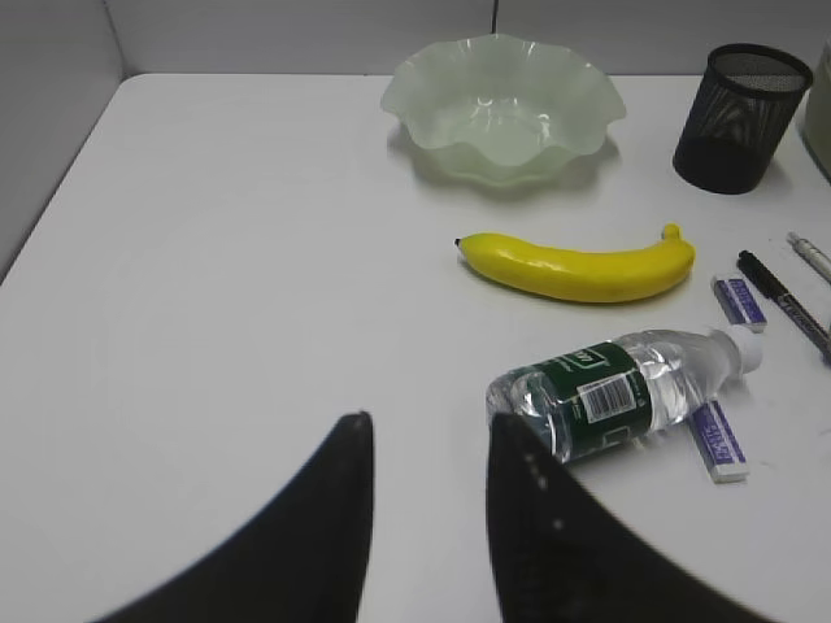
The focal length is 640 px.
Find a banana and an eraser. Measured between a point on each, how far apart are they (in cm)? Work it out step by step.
Banana: at (558, 273), depth ≈ 45.8 cm
Eraser: at (722, 454), depth ≈ 38.3 cm
Gap in the image plane ≈ 13.6 cm
Depth gap = 45.8 − 38.3 = 7.5 cm
Total distance = √(gap in the image plane² + depth gap²) = √(13.6² + 7.5²) = 15.5 cm
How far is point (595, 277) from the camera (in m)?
0.46
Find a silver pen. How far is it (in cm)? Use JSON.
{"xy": [818, 260], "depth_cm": 50.3}
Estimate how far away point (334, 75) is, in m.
0.70
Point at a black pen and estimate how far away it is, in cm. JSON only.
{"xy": [771, 288], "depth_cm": 48.1}
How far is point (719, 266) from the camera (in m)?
0.51
